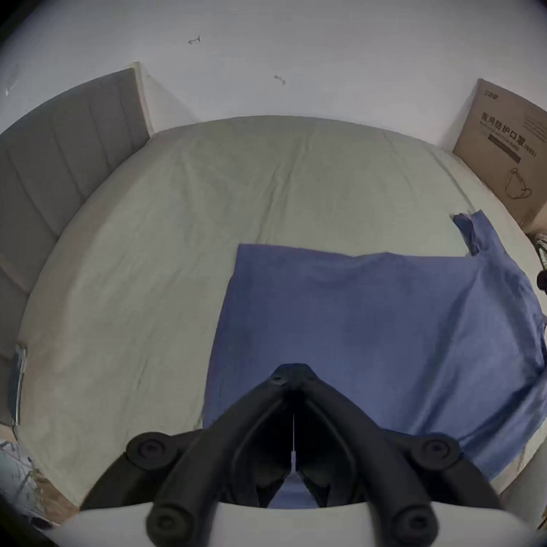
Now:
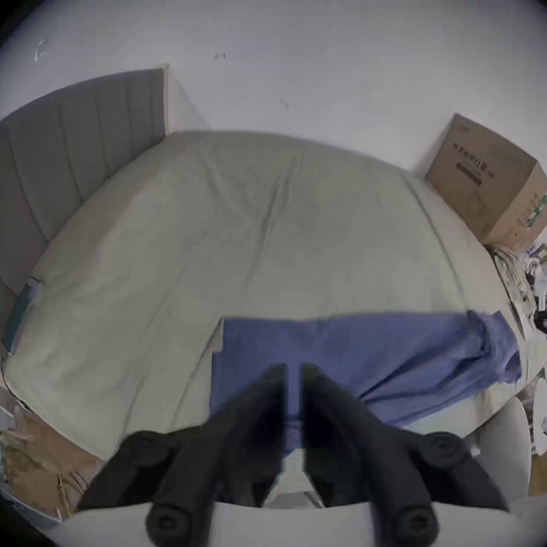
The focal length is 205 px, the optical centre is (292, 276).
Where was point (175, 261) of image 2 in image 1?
[136, 333]
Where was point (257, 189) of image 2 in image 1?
[246, 195]
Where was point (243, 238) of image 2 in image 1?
[222, 286]
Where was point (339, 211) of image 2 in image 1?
[364, 214]
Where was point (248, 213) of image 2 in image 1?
[230, 238]
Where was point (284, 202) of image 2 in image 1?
[283, 211]
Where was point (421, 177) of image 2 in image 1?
[449, 151]
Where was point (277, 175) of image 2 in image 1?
[275, 169]
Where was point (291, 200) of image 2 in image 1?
[294, 207]
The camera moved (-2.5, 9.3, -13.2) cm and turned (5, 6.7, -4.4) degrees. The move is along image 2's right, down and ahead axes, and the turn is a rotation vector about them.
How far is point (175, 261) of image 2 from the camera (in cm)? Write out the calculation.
Match in image 1: (136, 333)
Lens distortion: too large to triangulate
Depth by eye: about 29.6 cm
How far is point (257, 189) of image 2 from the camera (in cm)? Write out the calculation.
Match in image 1: (246, 195)
Lens distortion: too large to triangulate
Depth by eye: about 47.1 cm
